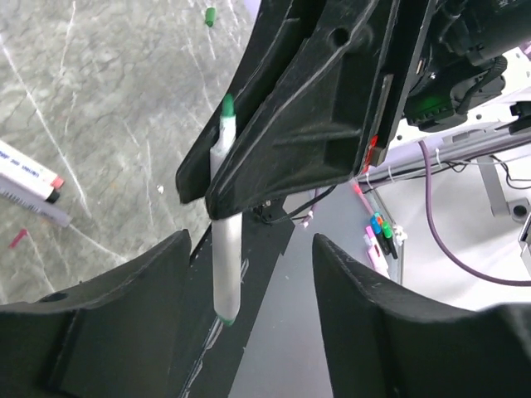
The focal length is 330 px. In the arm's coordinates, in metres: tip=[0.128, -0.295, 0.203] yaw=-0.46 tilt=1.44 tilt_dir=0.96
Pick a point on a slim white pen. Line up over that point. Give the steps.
Slim white pen: pixel (226, 230)
Where the gripper would land: (77, 292)
Error right in the image ≈ -0.021 m, ignoring height (the point only appears right of the landing spot because of the viewpoint)
Error up in the image ≈ -0.004 m
Image right, in the arm's axes = (cos(yaw), sin(yaw)) = (cos(-0.46), sin(-0.46)) = (0.896, -0.444)
Image up, in the arm's axes = (-sin(yaw), cos(yaw)) = (0.444, 0.896)
Move = error right * image right + error up * image up = -0.021 * (0.896, -0.444) + (-0.004) * (0.444, 0.896) = (-0.021, 0.006) m
Goal = tip + move = (0.128, -0.295) + (-0.021, 0.006) = (0.107, -0.289) m
Distance to move = sqrt((-0.021)^2 + 0.006^2) = 0.022 m
Lined up already (within 0.02 m)? 0.022 >= 0.02, so no
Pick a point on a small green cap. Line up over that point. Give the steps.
Small green cap: pixel (227, 108)
Where the gripper would land: (77, 292)
Error right in the image ≈ -0.041 m, ignoring height (the point only appears right of the landing spot because of the viewpoint)
Error up in the image ≈ 0.035 m
Image right, in the arm's axes = (cos(yaw), sin(yaw)) = (cos(-0.46), sin(-0.46)) = (0.896, -0.444)
Image up, in the arm's axes = (-sin(yaw), cos(yaw)) = (0.444, 0.896)
Move = error right * image right + error up * image up = -0.041 * (0.896, -0.444) + 0.035 * (0.444, 0.896) = (-0.021, 0.050) m
Goal = tip + move = (0.128, -0.295) + (-0.021, 0.050) = (0.107, -0.245) m
Distance to move = sqrt((-0.021)^2 + 0.050^2) = 0.054 m
Lined up already (within 0.02 m)? 0.054 >= 0.02, so no
